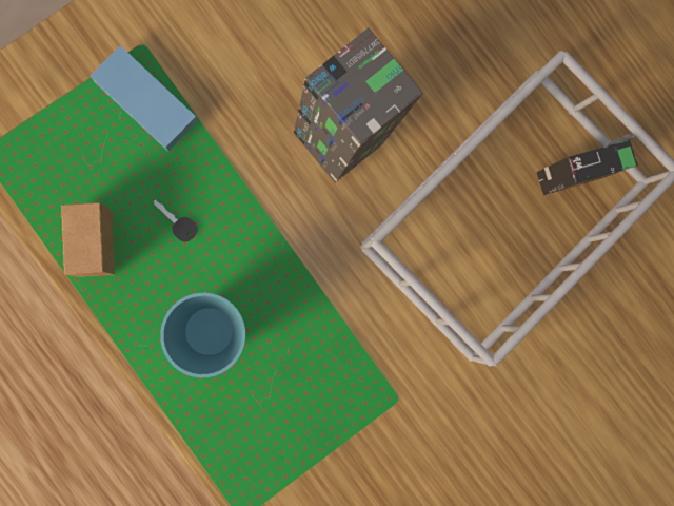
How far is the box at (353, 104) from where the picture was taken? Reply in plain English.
Looks like 617 mm.
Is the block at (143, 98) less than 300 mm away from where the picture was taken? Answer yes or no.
no
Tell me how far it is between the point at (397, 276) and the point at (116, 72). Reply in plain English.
~376 mm
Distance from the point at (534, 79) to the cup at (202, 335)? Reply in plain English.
Straight line: 444 mm.
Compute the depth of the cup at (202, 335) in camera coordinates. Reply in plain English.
Around 779 mm.
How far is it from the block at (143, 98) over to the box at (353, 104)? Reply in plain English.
Roughly 272 mm in a straight line.
